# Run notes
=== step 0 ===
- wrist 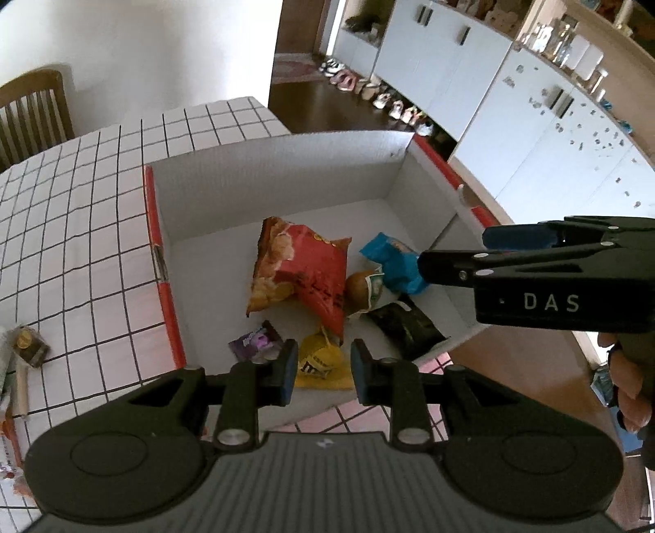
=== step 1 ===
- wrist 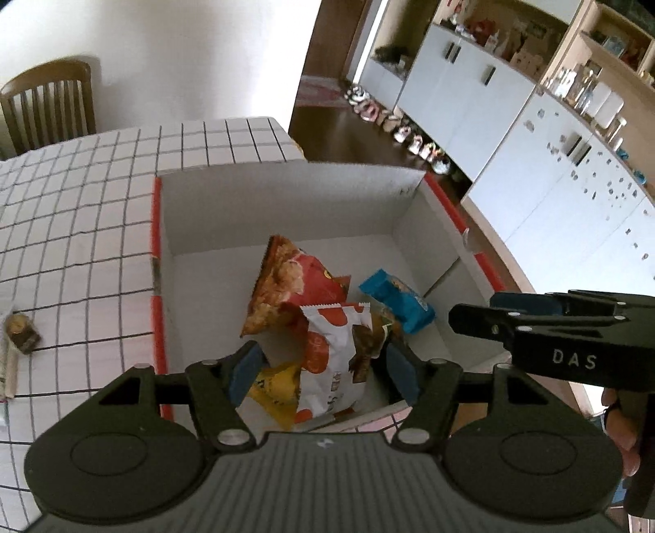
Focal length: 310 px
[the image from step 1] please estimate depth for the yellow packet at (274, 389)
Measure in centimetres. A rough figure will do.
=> 22 cm
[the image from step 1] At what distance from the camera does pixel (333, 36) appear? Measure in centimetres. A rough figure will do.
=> 219 cm
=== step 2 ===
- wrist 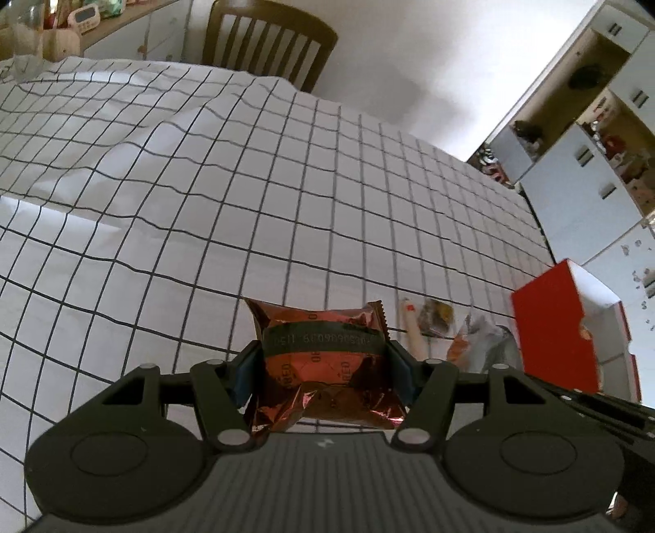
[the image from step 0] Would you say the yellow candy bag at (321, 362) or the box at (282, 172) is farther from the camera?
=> the box
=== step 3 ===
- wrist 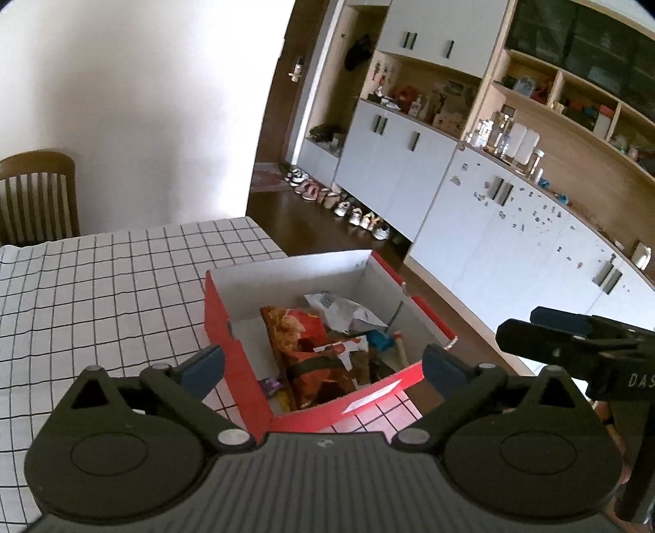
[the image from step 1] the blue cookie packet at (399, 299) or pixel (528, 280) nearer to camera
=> the blue cookie packet at (399, 299)
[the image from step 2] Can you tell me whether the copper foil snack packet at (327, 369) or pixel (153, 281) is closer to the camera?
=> the copper foil snack packet at (327, 369)
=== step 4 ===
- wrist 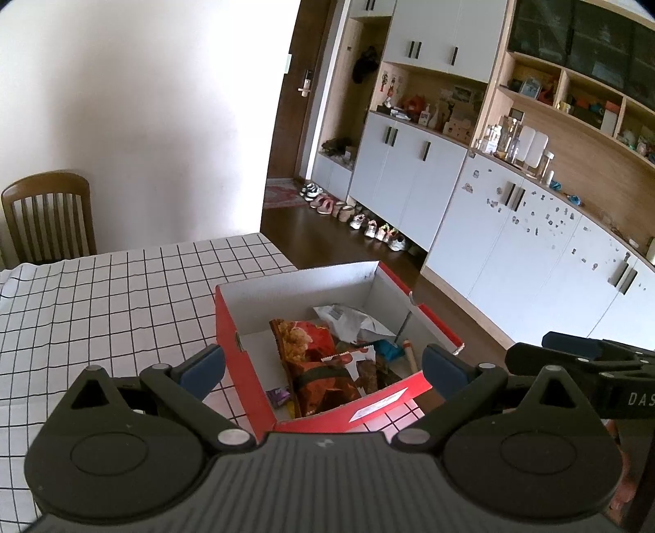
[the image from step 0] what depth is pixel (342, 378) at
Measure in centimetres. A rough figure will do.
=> 25 cm
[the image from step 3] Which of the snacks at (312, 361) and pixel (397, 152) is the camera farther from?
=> pixel (397, 152)
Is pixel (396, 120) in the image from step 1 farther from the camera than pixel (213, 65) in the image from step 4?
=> yes
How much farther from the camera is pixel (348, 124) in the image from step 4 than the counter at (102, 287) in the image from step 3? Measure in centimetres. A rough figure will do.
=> 251 cm
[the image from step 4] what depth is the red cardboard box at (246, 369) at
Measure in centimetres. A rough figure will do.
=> 31 cm
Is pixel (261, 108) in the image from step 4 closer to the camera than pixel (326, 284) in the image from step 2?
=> no
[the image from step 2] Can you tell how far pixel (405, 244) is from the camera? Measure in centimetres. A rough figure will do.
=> 35 cm
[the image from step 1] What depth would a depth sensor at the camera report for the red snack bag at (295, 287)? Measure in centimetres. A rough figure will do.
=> 23 cm
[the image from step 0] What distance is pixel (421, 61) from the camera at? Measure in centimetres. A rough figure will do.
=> 162 cm
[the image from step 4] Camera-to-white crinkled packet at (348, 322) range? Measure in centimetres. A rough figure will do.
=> 47 cm
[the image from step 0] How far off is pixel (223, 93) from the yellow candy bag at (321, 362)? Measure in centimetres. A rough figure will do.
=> 117 cm
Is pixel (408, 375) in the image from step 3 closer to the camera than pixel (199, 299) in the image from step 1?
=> no
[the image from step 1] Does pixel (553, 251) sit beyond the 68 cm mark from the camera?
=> yes
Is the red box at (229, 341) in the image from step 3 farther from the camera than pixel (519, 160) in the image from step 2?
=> no
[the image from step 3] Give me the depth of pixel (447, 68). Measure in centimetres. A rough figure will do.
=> 162 cm
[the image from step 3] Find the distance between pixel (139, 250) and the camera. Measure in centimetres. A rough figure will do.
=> 51 cm
